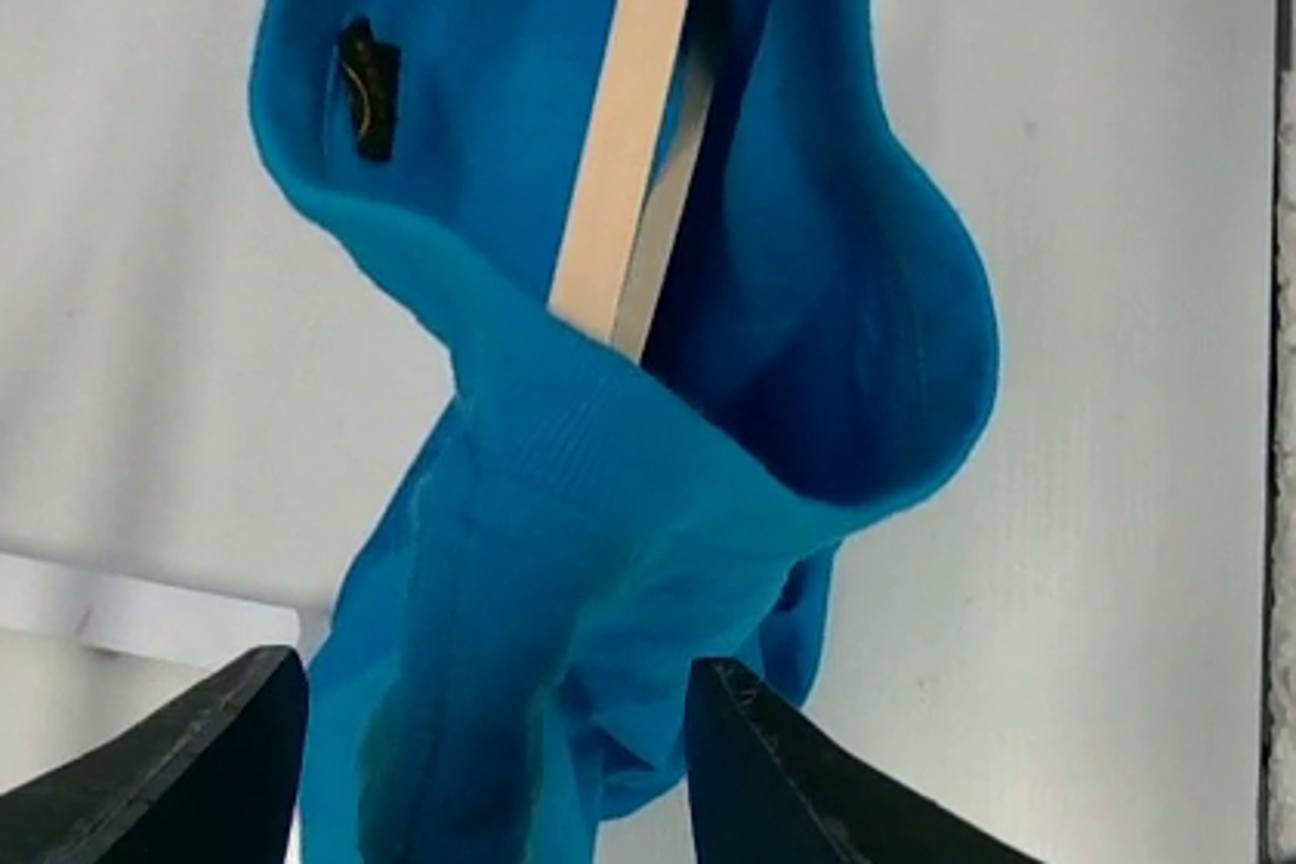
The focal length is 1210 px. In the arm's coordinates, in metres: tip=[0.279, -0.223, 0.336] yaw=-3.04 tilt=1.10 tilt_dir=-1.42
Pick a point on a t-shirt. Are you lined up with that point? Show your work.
T-shirt: at (544, 556)
Going straight down, the gripper lands at: (485, 680)
Gap right in the picture ~ 0.009 m
Gap up in the picture ~ 0.012 m
Picture right, in the arm's axes = (cos(yaw), sin(yaw)) = (cos(-3.04), sin(-3.04)) = (-0.995, -0.101)
Picture up, in the arm's axes = (-sin(yaw), cos(yaw)) = (0.101, -0.995)
Move = gap right * picture right + gap up * picture up = 0.009 * (-0.995, -0.101) + 0.012 * (0.101, -0.995) = (-0.008, -0.013) m
Target = tip + move = (0.279, -0.223) + (-0.008, -0.013) = (0.271, -0.236) m
Length of the move = sqrt((-0.008)**2 + (-0.013)**2) = 0.015 m
Lined up (within 0.02 m)? 0.015 < 0.02, so yes
